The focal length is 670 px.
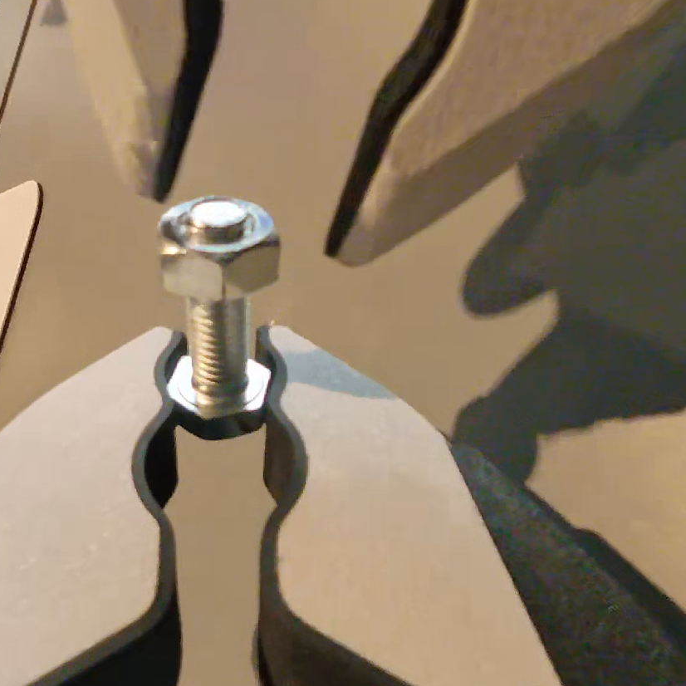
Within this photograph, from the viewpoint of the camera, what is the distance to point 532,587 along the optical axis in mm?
77

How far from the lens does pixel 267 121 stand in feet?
0.74

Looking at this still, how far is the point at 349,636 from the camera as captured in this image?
0.07 meters

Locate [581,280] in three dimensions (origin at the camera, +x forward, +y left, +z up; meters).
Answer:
(0.133, -0.041, 0.010)

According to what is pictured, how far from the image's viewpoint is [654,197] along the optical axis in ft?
0.42

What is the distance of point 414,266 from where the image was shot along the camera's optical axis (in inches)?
6.36

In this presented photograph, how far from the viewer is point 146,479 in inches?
3.59

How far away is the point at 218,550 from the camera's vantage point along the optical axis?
17.7cm

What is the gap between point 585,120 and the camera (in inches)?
5.66

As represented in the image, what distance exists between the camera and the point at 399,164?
80 millimetres
